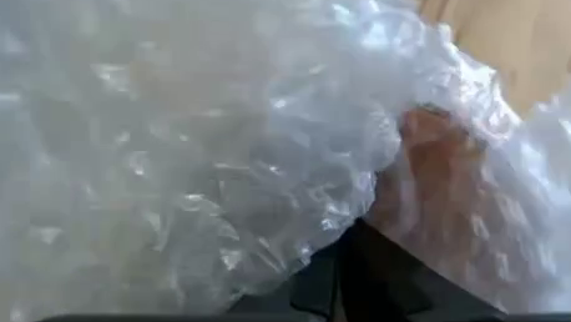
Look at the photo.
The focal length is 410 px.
Point x=419, y=182 is farther from the camera than point x=367, y=247 by 1 inch.
Of point x=388, y=295 and point x=541, y=74, the lower depth value goes to point x=388, y=295.
Taking depth into account, point x=367, y=247 and point x=541, y=74 are 6 inches apart.
Point x=419, y=182 and point x=388, y=295 are 2 inches apart.
From the lens, point x=328, y=225 is about 4 inches away.
